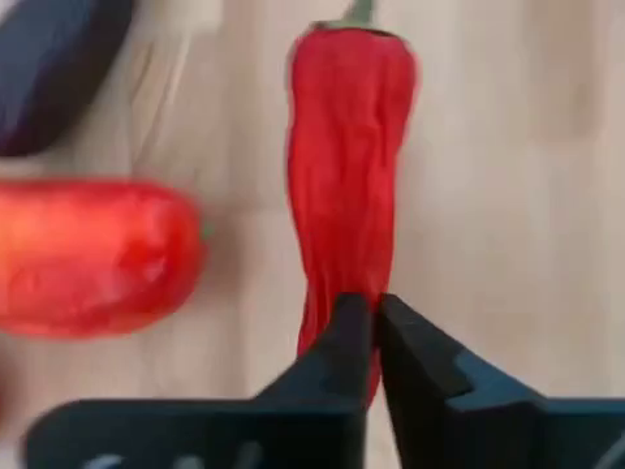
Operator: Which is nearer to us in this shot, pixel column 477, row 202 or pixel column 223, row 177? Tell me briefly.
Robot: Closer: pixel column 477, row 202
Operator: Which one is closer up, pixel column 323, row 319 or pixel column 27, row 365? Tell me briefly.
Robot: Pixel column 323, row 319 is nearer the lens.
Operator: Let me know the depth of pixel column 494, row 188. Tell me briefly.
Robot: Its depth is about 5.9 in.
